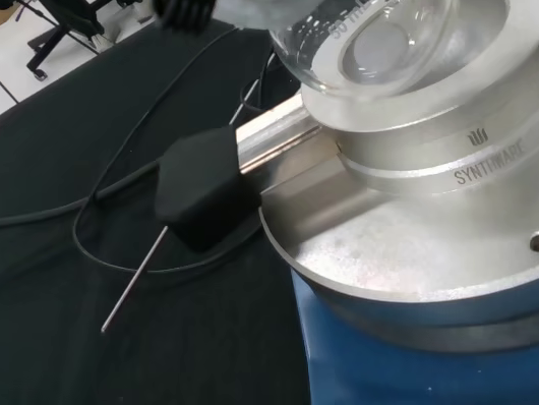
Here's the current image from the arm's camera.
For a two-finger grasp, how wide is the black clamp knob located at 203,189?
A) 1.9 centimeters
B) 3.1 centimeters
B)
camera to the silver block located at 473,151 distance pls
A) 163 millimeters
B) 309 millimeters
A)
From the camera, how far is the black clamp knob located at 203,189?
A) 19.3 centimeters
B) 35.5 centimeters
A)
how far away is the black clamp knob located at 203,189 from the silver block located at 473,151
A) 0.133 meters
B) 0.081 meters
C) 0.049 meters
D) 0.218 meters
B)
